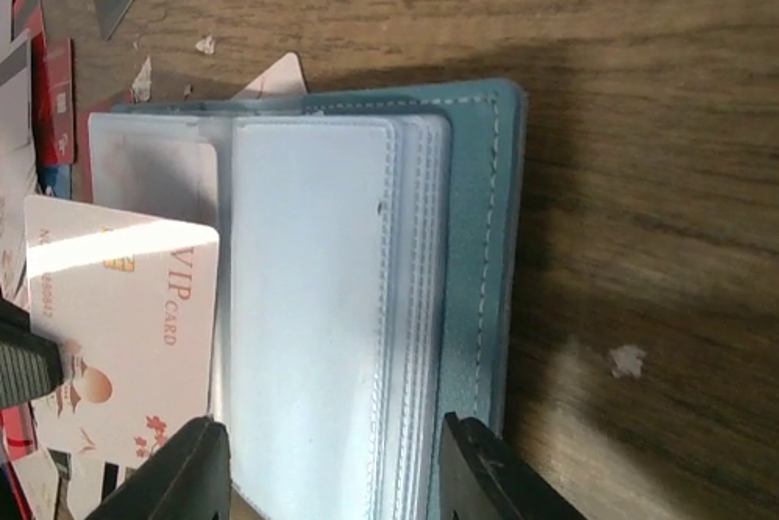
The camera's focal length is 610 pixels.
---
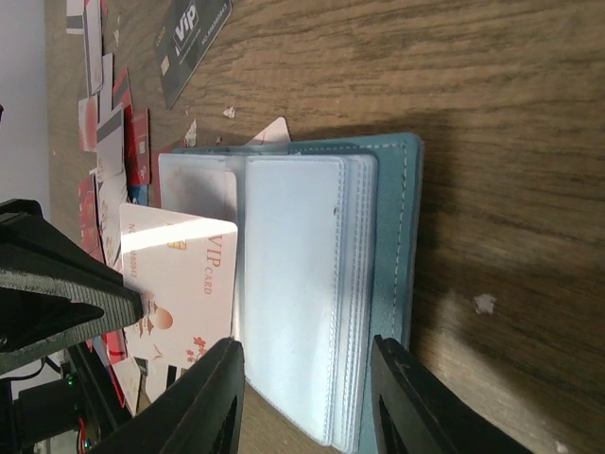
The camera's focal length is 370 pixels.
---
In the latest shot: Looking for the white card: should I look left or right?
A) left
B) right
A)
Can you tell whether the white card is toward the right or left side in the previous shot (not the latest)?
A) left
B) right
A)
